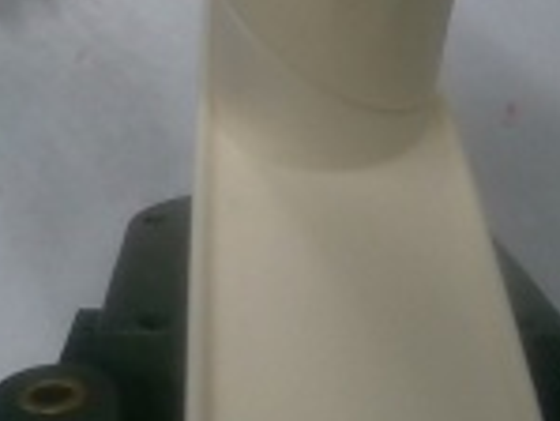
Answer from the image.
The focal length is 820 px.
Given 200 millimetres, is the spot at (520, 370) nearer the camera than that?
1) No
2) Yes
2
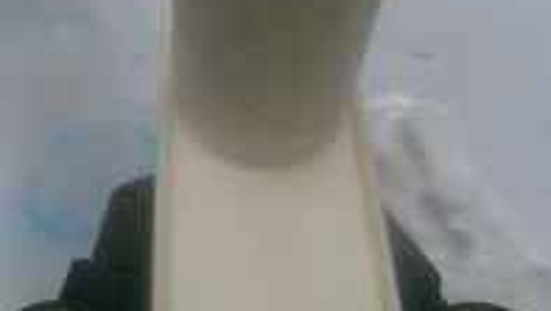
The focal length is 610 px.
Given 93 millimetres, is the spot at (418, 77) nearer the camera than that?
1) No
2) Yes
1
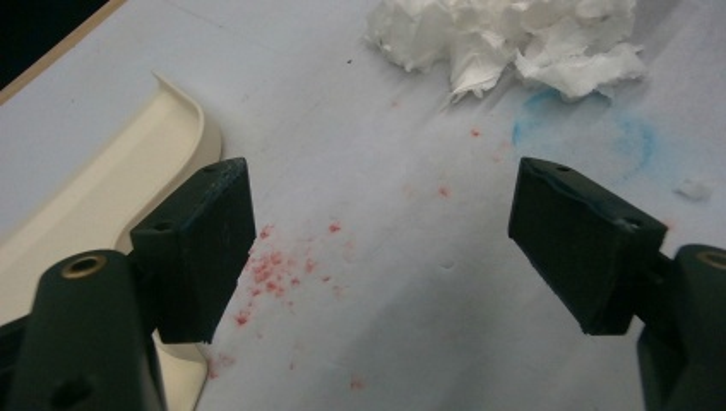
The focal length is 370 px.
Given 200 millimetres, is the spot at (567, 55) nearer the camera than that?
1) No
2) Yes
2
